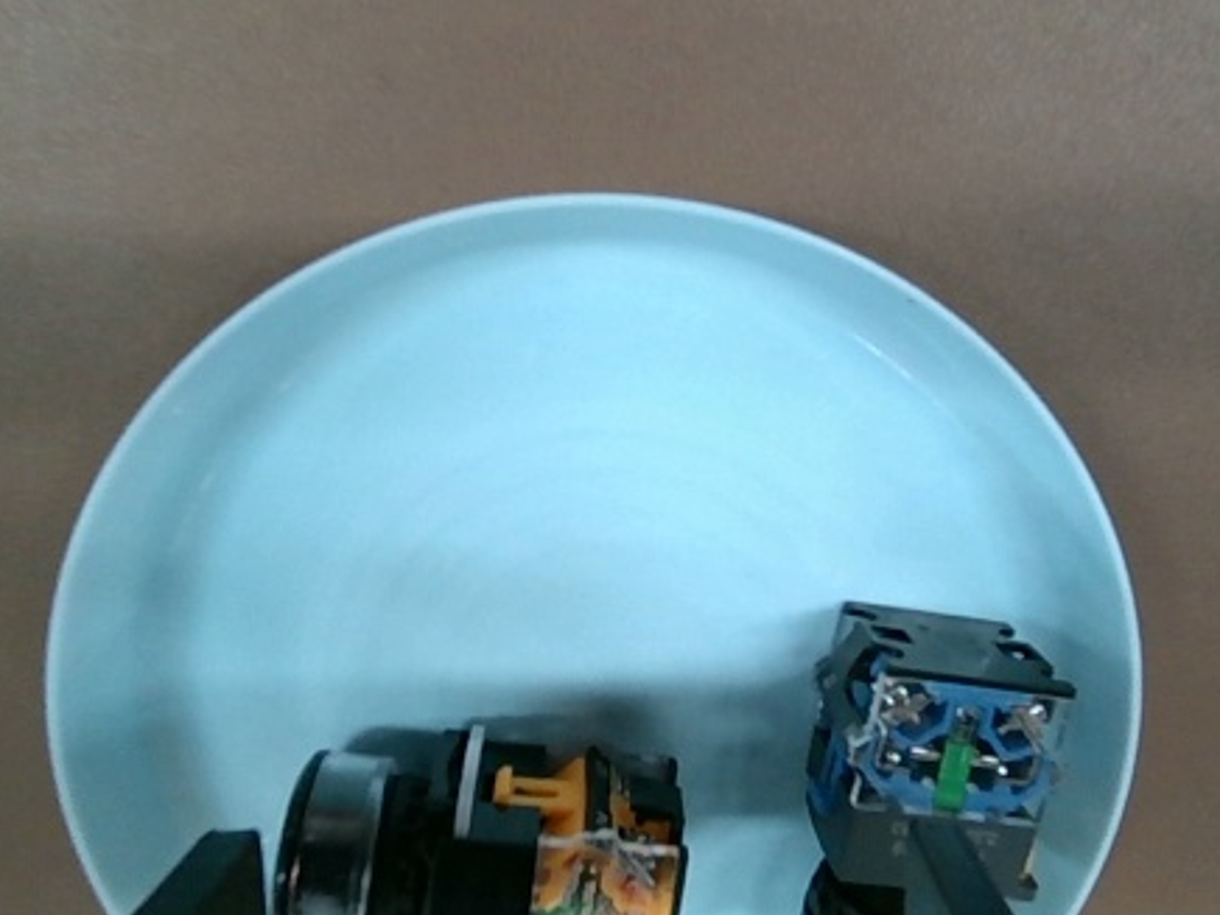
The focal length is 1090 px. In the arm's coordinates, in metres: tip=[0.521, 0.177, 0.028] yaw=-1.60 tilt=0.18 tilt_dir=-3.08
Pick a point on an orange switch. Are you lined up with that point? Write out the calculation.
Orange switch: pixel (491, 877)
Spot straight below the gripper: (601, 710)
Error right in the image ~ -0.018 m
Error up in the image ~ -0.013 m
Image right, in the arm's axes = (cos(yaw), sin(yaw)) = (cos(-1.60), sin(-1.60)) = (-0.029, -1.000)
Image up, in the arm's axes = (-sin(yaw), cos(yaw)) = (1.000, -0.029)
Move = error right * image right + error up * image up = -0.018 * (-0.029, -1.000) + (-0.013) * (1.000, -0.029) = (-0.012, 0.018) m
Target = tip + move = (0.521, 0.177) + (-0.012, 0.018) = (0.509, 0.195) m
Length of the move = sqrt((-0.012)**2 + 0.018**2) = 0.022 m
Lined up (within 0.02 m)? 0.022 >= 0.02, so no
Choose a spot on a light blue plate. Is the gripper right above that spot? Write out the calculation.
Light blue plate: pixel (572, 429)
Spot straight below the gripper: (601, 710)
Error right in the image ~ -0.004 m
Error up in the image ~ 0.054 m
Image right, in the arm's axes = (cos(yaw), sin(yaw)) = (cos(-1.60), sin(-1.60)) = (-0.029, -1.000)
Image up, in the arm's axes = (-sin(yaw), cos(yaw)) = (1.000, -0.029)
Move = error right * image right + error up * image up = -0.004 * (-0.029, -1.000) + 0.054 * (1.000, -0.029) = (0.054, 0.002) m
Target = tip + move = (0.521, 0.177) + (0.054, 0.002) = (0.575, 0.179) m
Length of the move = sqrt(0.054**2 + 0.002**2) = 0.054 m
Lined up (within 0.02 m)? 0.054 >= 0.02, so no
